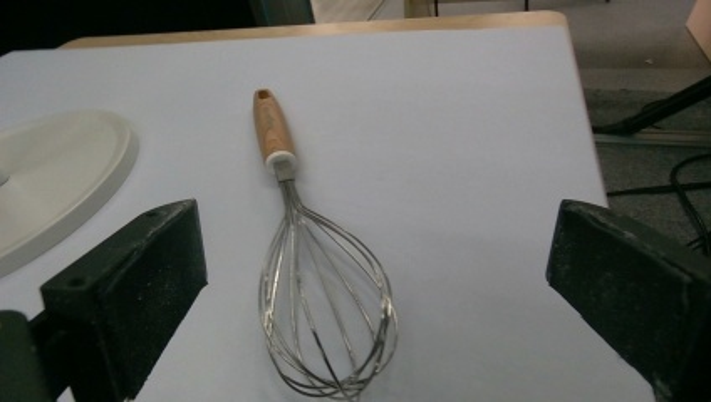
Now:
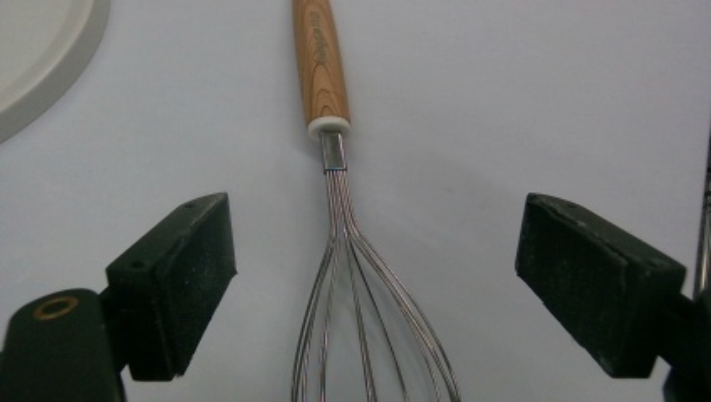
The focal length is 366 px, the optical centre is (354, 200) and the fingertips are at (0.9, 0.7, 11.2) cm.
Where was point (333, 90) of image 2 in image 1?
[279, 138]
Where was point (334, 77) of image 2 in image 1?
[280, 132]
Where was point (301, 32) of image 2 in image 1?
[258, 120]
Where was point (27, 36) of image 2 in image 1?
[87, 172]
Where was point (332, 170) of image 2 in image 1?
[284, 181]
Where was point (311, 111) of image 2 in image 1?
[265, 154]
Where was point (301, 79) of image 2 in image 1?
[259, 142]
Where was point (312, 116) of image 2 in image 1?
[266, 157]
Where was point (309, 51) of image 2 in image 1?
[262, 125]
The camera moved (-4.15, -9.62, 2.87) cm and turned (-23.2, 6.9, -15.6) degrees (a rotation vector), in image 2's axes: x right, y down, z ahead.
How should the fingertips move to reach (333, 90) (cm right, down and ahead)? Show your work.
In image 1: (279, 138)
Lens distortion: small
With the camera's turn undone = (279, 138) rotated by (23.2, -6.9, 15.6) degrees = (260, -71)
Disparity in y = -71 - 90 = -161 px
Pixels from centre = -71 - 200 = -271 px
Depth = (focal length * move down - pixels from centre * move ahead) / disparity = (366 * (-9.62) - (-271) * 2.87) / (-161) = (-3520.92 - (-777.77)) / (-161) = -2743.15 / (-161) = 17.0 cm
Right of the camera = (x - centre x) * depth / focal length = (333 - 354) * 17.0 / 366 = -1.0 cm
Down from the camera = (y - centre y) * depth / focal length = (90 - 200) * 17.0 / 366 = -5.1 cm
From the fingertips = (right, down, depth) - fingertips = (-1.0, -5.1, 17.0) - (0.9, 0.7, 11.2) = (-1.9, -5.8, 5.8) cm
Between the fingers? no
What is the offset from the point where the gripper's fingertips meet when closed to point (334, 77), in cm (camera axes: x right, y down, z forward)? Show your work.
In image 1: (280, 132)
Lens distortion: small
With the camera's turn undone = (280, 132) rotated by (23.2, -6.9, 15.6) degrees = (263, -79)
Disparity in y = -79 - 77 = -156 px
Pixels from centre = -79 - 200 = -279 px
Depth = (focal length * move down - pixels from centre * move ahead) / disparity = (366 * (-9.62) - (-279) * 2.87) / (-156) = (-3520.92 - (-800.73)) / (-156) = -2720.19 / (-156) = 17.4 cm
Right of the camera = (x - centre x) * depth / focal length = (334 - 354) * 17.4 / 366 = -1.0 cm
Down from the camera = (y - centre y) * depth / focal length = (77 - 200) * 17.4 / 366 = -5.8 cm
From the fingertips = (right, down, depth) - fingertips = (-1.0, -5.8, 17.4) - (0.9, 0.7, 11.2) = (-1.9, -6.5, 6.2) cm
Between the fingers? no
